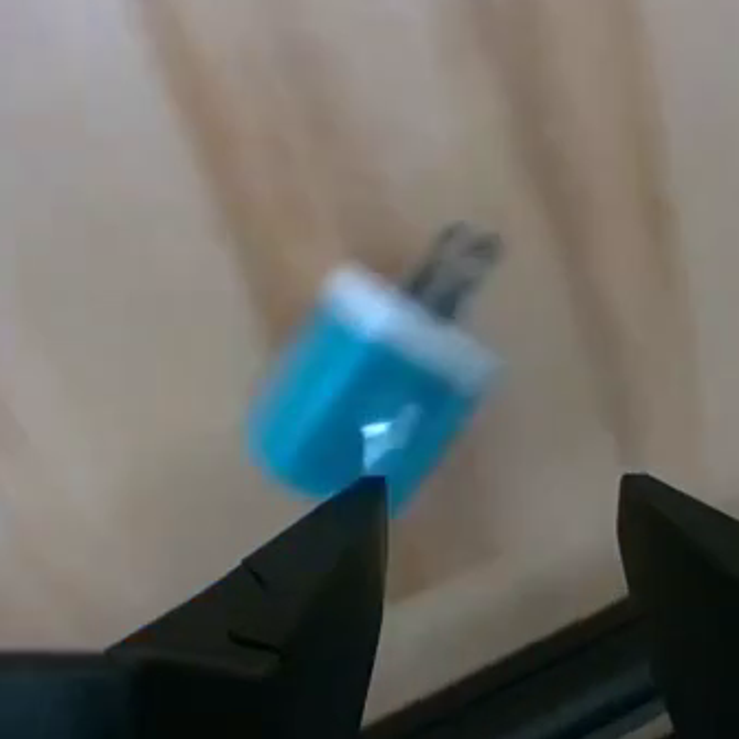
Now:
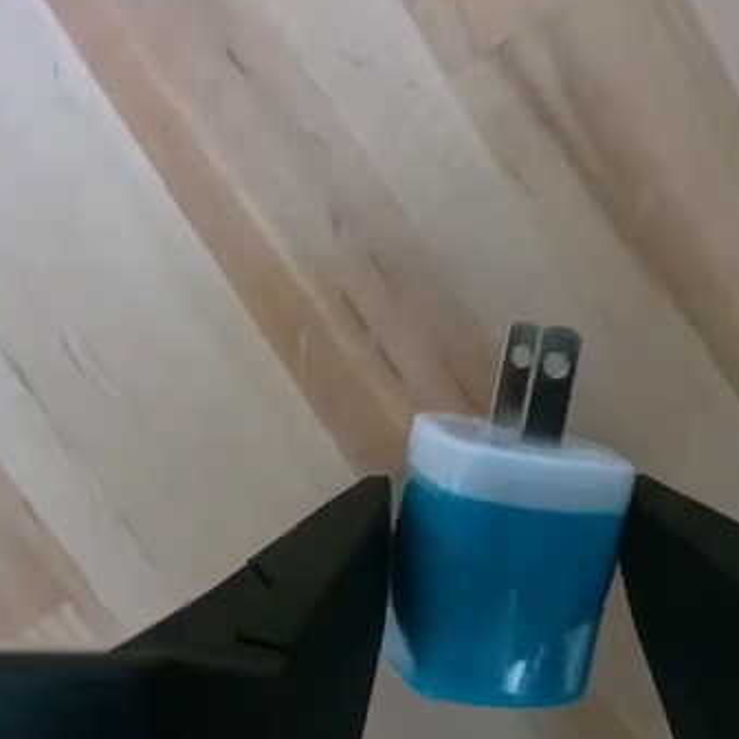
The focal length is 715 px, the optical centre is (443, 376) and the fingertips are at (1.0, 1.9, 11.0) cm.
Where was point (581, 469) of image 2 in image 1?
[463, 343]
